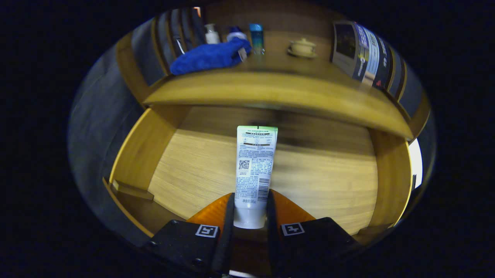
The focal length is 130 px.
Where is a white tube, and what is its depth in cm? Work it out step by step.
Pixel: (255, 170)
Edges: (236, 176), (270, 178)
Apparent size = sqrt((270 - 236)^2 + (178 - 176)^2) = 34 px
Real size ≈ 3.6 cm
Distance = focal length * real size / apparent size = 130 * 3.6 / 34 = 13.8 cm
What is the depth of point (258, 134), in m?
0.130
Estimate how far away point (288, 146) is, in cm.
24.1
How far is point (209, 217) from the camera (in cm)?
8.5
